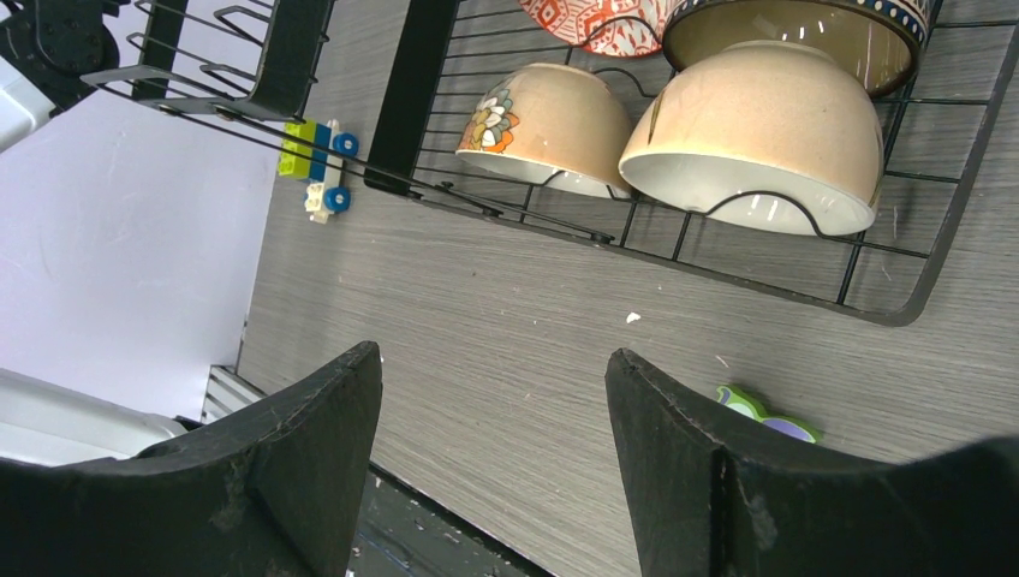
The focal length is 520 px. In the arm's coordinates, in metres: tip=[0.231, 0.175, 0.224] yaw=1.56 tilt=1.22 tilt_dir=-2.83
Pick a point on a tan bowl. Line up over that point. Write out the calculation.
Tan bowl: pixel (758, 123)
Going straight down, the gripper lands at: (731, 385)
Offset right in the picture ≈ 0.058 m
Offset up in the picture ≈ 0.094 m
Picture right, in the arm's axes = (cos(yaw), sin(yaw)) = (cos(1.56), sin(1.56)) = (0.011, 1.000)
Picture up, in the arm's axes = (-sin(yaw), cos(yaw)) = (-1.000, 0.011)
Move = offset right * picture right + offset up * picture up = 0.058 * (0.011, 1.000) + 0.094 * (-1.000, 0.011) = (-0.093, 0.059) m
Goal = tip + move = (0.231, 0.175) + (-0.093, 0.059) = (0.138, 0.234) m
Length of the move = sqrt((-0.093)^2 + 0.059^2) = 0.110 m
Lined up before the move (within 0.02 m)? 0.110 >= 0.02, so no
